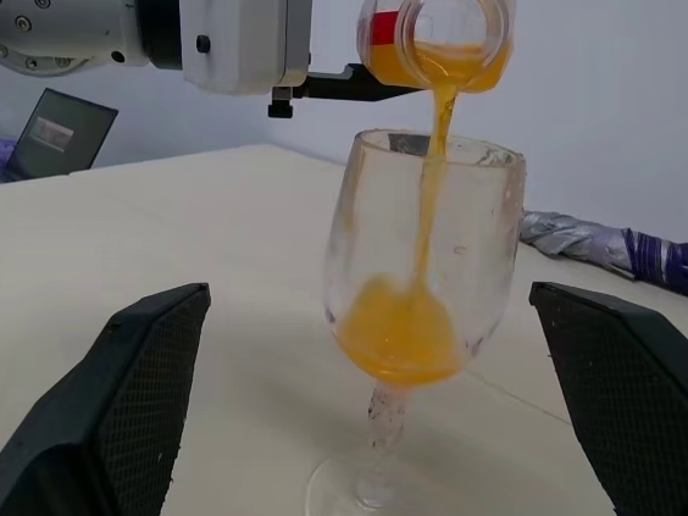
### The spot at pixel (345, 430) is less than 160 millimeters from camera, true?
no

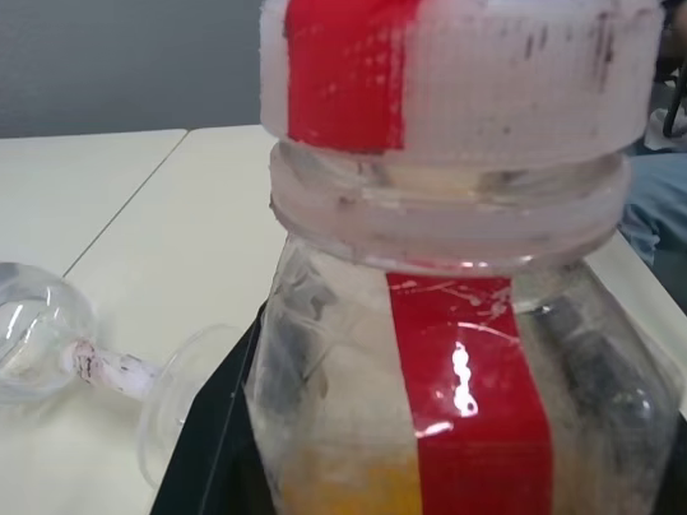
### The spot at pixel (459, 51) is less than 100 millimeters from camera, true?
yes

